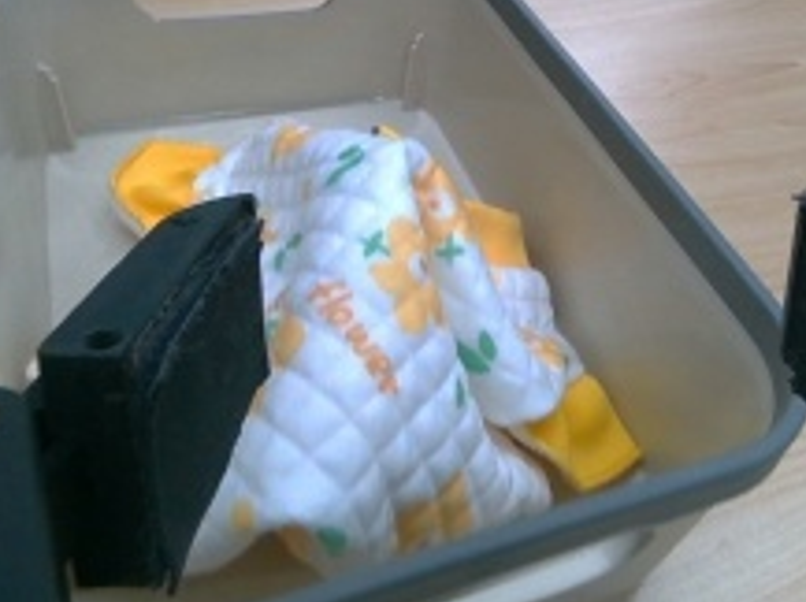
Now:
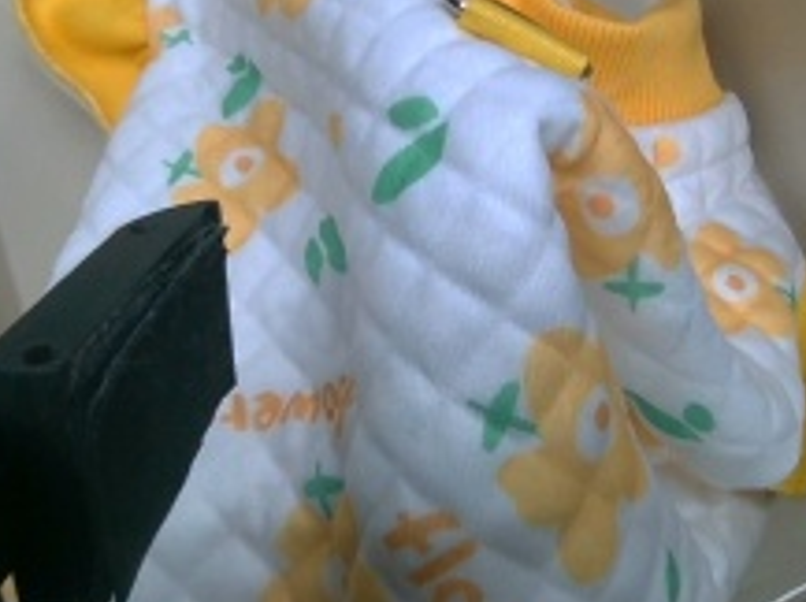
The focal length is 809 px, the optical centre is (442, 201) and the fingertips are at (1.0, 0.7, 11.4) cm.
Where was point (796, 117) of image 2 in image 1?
[579, 297]
